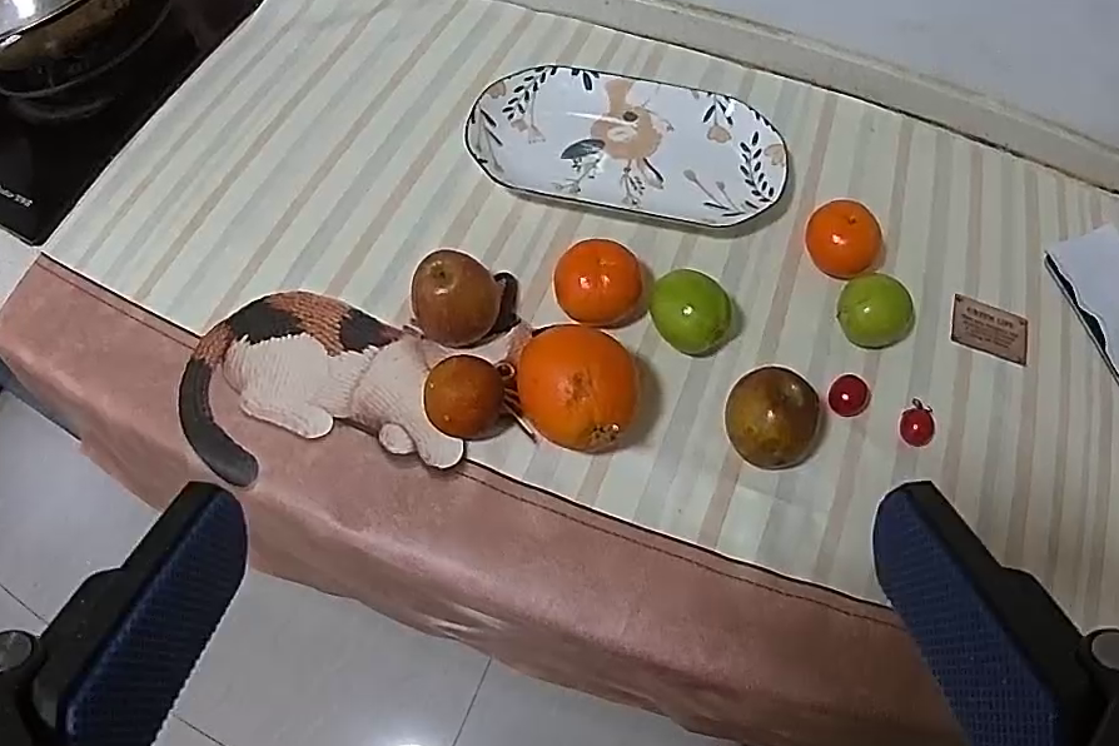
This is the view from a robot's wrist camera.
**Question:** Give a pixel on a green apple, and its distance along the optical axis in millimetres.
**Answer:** (689, 311), 519 mm

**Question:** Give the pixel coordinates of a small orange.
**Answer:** (844, 238)

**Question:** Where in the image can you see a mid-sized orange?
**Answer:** (600, 282)

